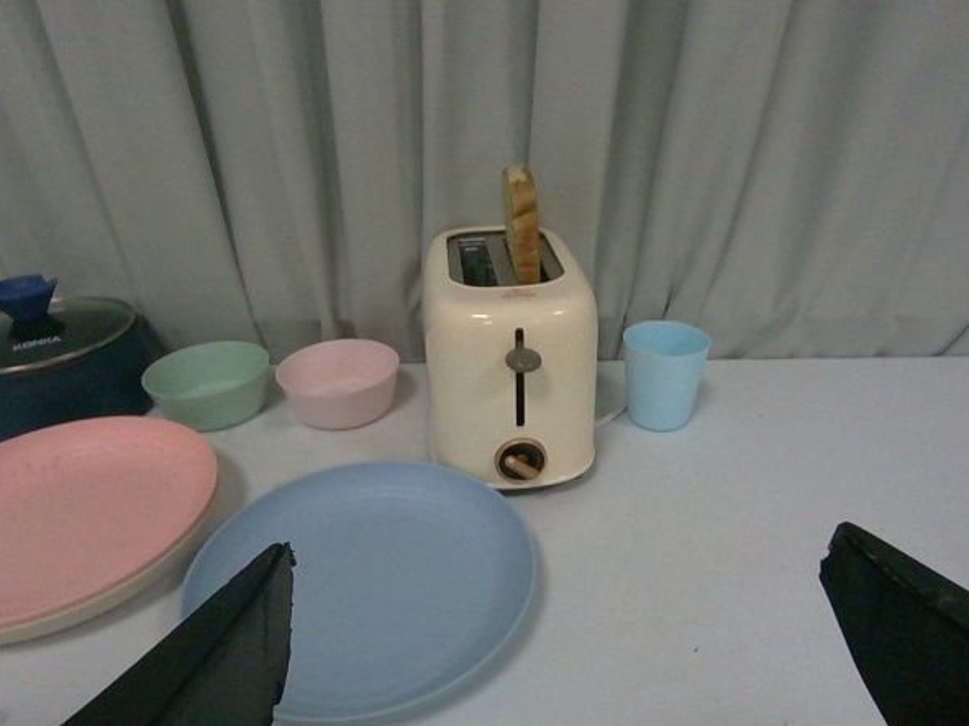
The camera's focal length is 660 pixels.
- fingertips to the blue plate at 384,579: 0.36 m
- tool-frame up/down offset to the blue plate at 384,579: down: 0.26 m
